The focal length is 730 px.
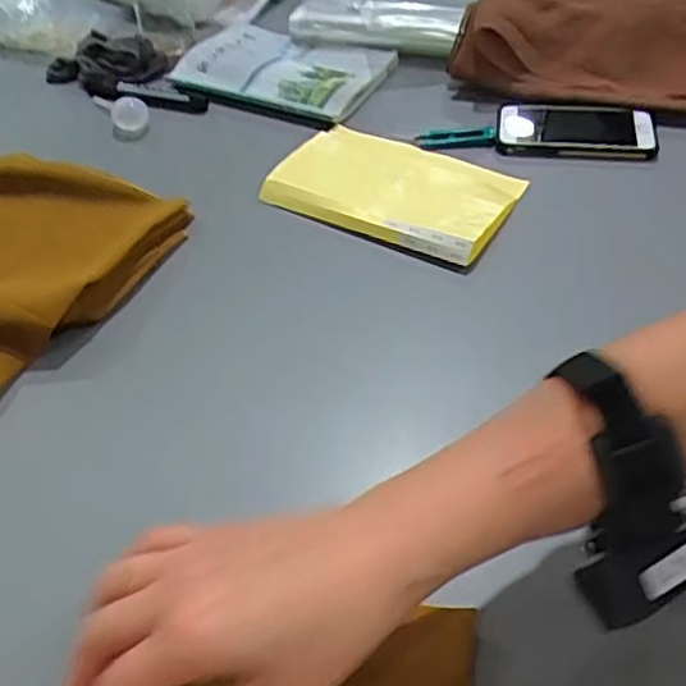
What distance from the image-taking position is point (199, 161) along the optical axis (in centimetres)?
67.4

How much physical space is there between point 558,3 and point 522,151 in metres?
0.157

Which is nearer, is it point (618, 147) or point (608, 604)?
point (608, 604)

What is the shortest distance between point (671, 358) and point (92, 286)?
37.6cm

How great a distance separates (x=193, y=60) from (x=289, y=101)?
123 mm

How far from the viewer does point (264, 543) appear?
301 mm

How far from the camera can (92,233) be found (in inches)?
21.98

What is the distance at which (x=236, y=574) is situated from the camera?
0.292 m

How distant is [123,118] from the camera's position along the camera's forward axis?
68.1cm

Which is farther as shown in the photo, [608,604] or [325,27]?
[325,27]

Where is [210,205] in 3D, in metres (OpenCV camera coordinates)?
(-0.121, -0.126, 0.670)

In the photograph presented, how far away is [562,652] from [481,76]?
0.486 meters

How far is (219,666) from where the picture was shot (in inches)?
11.00

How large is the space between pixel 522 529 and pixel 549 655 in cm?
10.8

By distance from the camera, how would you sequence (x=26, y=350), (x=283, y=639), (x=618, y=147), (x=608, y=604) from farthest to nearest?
(x=618, y=147) > (x=26, y=350) > (x=608, y=604) > (x=283, y=639)

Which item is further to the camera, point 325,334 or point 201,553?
point 325,334

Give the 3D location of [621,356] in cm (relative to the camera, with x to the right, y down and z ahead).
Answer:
(12.4, 0.6, 32.7)

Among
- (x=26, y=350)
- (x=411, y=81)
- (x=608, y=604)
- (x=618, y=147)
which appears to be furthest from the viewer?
(x=411, y=81)

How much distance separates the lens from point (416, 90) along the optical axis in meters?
0.698

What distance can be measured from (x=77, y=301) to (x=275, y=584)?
302 millimetres

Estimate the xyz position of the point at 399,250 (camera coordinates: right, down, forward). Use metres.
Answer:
(0.044, -0.072, 0.565)

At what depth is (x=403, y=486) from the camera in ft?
1.047

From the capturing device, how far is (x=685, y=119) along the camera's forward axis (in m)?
0.647
